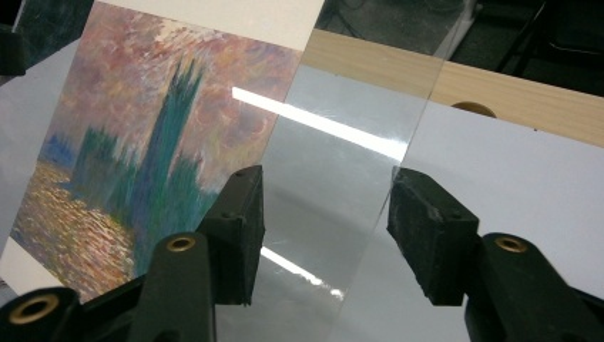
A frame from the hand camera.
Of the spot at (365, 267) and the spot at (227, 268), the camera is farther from the spot at (365, 267).
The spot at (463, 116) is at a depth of 29.6 centimetres.
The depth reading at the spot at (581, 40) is 70.4 centimetres.
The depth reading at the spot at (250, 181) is 8.8 centimetres.
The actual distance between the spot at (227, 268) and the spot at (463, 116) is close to 29.2 centimetres.
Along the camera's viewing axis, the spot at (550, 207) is 23.6 centimetres out.
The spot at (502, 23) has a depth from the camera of 143.0 centimetres.
